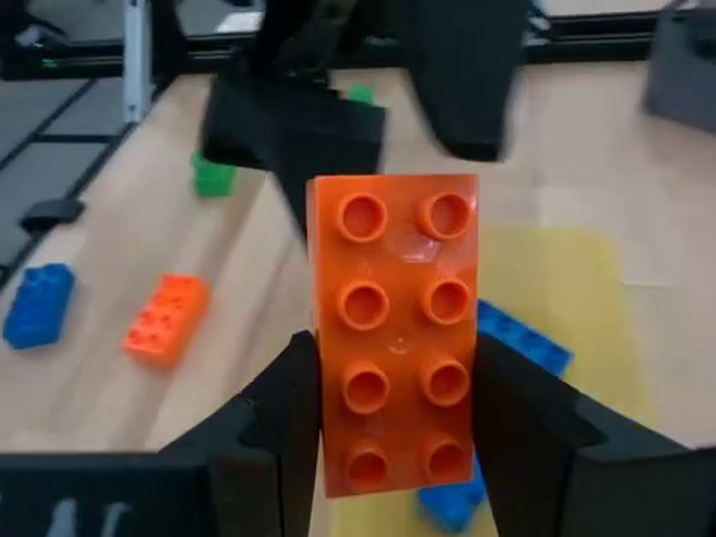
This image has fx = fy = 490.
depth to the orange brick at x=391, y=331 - 9.1 centimetres
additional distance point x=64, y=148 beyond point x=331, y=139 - 207.9 centimetres
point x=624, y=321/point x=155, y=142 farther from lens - Point x=155, y=142
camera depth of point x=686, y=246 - 33.6 centimetres
